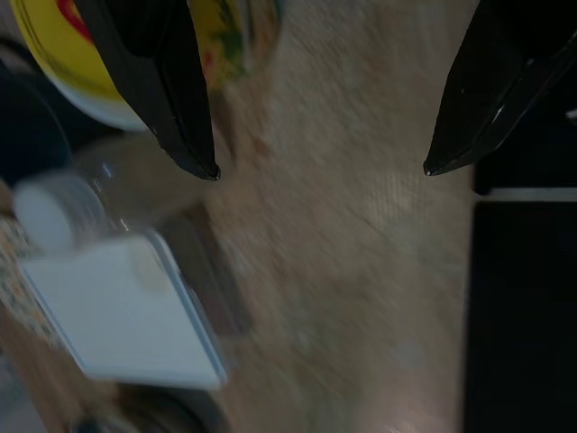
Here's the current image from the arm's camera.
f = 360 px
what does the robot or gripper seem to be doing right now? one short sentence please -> the open gripper is held over a cluttered wooden-looking surface, without clearly holding anything.
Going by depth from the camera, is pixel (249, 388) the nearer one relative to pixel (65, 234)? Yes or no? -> no
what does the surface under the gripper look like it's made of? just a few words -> wood or wood-look laminate
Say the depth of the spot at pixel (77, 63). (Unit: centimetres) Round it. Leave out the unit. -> 15
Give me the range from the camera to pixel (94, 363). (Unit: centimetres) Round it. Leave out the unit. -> 37
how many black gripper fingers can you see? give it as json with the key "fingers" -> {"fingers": 2}
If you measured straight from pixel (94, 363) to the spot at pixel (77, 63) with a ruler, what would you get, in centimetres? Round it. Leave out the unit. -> 32
